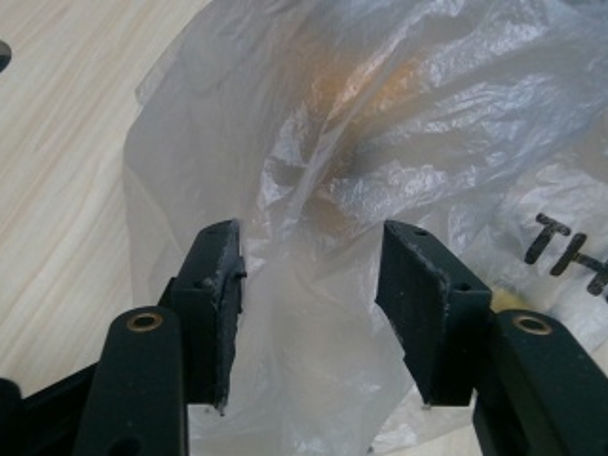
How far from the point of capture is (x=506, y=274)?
0.777 feet

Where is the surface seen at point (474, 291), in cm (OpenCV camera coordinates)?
(2.9, 1.1, 7.4)

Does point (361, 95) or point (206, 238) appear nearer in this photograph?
point (206, 238)

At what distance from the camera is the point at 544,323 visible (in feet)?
0.233

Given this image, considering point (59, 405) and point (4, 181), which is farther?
point (4, 181)

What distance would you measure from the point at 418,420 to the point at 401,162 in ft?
0.470

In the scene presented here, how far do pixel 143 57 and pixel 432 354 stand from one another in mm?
342

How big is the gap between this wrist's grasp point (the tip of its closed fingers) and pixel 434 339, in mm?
44

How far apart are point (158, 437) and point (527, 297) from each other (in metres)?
0.234

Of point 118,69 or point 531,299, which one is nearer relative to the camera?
point 531,299

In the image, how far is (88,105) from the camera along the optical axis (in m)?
0.309

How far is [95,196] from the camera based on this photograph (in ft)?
0.904

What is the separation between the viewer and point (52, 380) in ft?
0.740

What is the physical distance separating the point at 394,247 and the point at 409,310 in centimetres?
1.6

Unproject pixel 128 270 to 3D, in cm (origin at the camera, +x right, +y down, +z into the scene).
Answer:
(-11.2, 2.7, 25.6)

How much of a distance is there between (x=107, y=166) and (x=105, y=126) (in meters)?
0.037

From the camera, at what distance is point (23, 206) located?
269 mm

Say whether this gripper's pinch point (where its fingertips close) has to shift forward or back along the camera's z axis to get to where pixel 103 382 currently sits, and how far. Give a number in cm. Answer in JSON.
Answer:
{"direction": "back", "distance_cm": 6.0}

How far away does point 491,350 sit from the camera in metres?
0.071

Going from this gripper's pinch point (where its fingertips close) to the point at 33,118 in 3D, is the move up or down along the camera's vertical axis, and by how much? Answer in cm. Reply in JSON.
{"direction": "up", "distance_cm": 9.1}

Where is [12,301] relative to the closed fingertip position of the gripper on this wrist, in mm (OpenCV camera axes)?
(-183, 38, 128)

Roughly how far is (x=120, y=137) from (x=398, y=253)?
0.874ft

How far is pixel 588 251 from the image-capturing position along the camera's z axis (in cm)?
23.2

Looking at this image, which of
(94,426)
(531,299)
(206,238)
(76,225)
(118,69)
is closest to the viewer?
(94,426)

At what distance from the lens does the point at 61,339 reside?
23.5cm

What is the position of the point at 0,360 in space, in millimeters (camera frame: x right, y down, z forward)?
(-177, 77, 228)

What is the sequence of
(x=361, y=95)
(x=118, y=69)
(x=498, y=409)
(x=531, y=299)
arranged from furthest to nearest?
(x=118, y=69) → (x=531, y=299) → (x=361, y=95) → (x=498, y=409)
